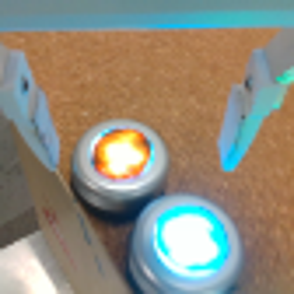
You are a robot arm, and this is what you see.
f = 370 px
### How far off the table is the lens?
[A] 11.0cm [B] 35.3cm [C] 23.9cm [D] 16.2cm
C

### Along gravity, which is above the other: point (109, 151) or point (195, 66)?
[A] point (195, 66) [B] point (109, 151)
B

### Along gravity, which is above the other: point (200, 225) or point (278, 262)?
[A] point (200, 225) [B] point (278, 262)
A

